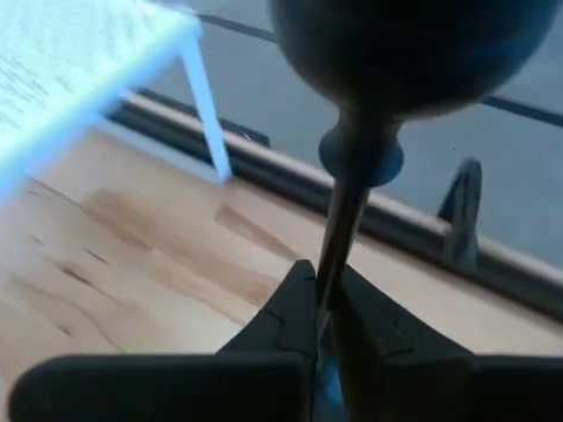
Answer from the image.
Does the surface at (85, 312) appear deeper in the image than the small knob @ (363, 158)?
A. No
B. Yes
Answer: B.
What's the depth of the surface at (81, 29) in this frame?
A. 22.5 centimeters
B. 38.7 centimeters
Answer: A.
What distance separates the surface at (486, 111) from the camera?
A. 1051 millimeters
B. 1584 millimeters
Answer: B.
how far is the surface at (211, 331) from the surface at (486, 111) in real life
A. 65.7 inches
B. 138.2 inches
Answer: A.
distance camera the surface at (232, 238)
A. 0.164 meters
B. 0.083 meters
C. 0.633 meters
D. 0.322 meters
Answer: D.
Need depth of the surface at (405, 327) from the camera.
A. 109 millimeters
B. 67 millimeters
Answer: B.
